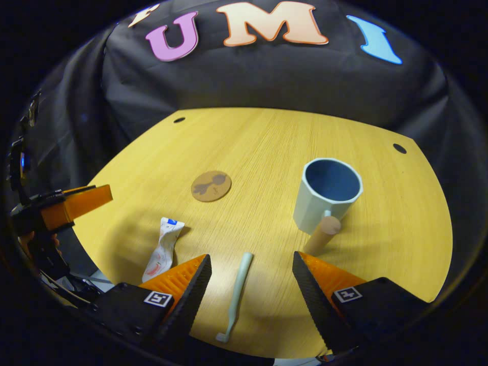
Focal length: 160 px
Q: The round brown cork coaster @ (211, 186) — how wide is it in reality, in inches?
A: Probably around 3.3 in.
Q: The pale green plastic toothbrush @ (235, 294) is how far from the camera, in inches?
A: Around 6.6 in.
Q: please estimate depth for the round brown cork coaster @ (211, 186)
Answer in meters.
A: Approximately 0.312 m.
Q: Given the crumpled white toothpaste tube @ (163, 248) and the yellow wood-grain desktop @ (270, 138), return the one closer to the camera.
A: The nearer one is the crumpled white toothpaste tube.
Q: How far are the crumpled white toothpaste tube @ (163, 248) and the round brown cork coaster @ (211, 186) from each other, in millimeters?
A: My estimate is 162 mm.
